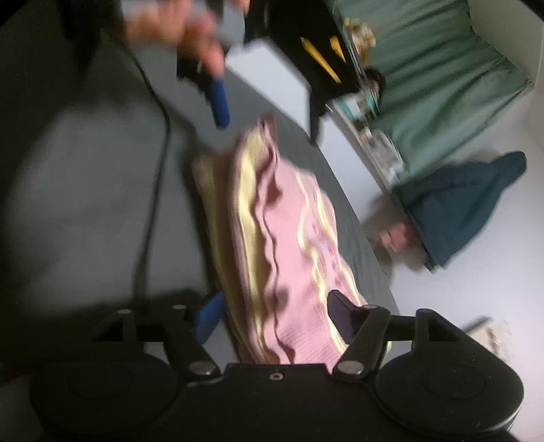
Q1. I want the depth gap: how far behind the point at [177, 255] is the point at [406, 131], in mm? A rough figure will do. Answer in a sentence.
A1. Subtracting the depth of the point at [177, 255] from that of the point at [406, 131] gives 1103 millimeters.

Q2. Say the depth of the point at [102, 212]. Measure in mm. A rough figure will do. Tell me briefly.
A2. The point at [102, 212] is at a depth of 143 millimeters.

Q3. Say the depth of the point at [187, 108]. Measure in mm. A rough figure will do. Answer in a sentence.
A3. Seen from the camera, the point at [187, 108] lies at a depth of 296 millimeters.

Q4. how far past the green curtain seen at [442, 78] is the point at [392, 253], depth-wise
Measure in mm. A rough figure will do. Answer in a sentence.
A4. With the green curtain seen at [442, 78] set to zero depth, the point at [392, 253] sits at 570 millimeters.

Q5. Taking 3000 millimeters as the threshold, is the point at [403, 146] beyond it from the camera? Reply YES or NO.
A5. NO

